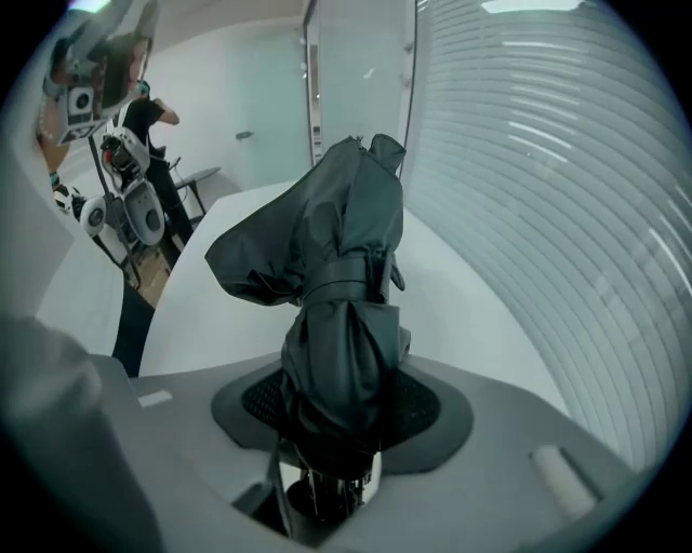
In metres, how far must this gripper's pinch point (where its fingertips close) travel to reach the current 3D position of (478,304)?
0.25

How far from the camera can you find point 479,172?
213 mm

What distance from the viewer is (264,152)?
5.848 feet

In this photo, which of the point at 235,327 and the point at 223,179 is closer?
the point at 235,327

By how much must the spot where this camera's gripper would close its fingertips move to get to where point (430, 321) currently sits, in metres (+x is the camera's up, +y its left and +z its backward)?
(-0.013, -0.126, -0.103)

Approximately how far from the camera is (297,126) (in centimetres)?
170.6

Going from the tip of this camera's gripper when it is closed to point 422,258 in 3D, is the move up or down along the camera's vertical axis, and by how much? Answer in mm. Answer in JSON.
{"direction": "up", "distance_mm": 83}

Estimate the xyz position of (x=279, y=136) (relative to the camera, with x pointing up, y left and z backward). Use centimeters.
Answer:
(185.0, 89.6, -171.6)

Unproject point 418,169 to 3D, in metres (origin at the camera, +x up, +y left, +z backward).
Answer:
(0.265, -0.183, -0.349)

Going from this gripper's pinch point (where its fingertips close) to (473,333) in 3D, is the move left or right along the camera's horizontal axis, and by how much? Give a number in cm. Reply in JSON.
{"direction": "right", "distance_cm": 18.8}

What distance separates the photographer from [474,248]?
10.79 inches

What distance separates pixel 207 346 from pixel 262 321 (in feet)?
0.29

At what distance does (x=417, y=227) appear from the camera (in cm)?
36.8

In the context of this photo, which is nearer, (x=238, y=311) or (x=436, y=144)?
(x=238, y=311)

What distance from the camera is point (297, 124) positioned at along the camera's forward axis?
5.535 ft

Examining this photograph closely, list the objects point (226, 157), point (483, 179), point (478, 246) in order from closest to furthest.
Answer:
point (483, 179)
point (478, 246)
point (226, 157)

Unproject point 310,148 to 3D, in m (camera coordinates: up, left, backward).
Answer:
(1.807, 0.508, -1.978)

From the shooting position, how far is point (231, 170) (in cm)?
175.2

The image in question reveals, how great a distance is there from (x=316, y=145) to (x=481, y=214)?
2558mm

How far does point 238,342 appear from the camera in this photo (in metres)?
0.18

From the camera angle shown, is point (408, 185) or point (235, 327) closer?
point (235, 327)

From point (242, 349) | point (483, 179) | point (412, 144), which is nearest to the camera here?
point (242, 349)

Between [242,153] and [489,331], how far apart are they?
109.04 inches

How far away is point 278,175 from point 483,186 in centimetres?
255.9

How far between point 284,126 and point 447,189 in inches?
97.03

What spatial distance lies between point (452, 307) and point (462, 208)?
20.3 centimetres

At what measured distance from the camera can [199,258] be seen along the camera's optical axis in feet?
0.97
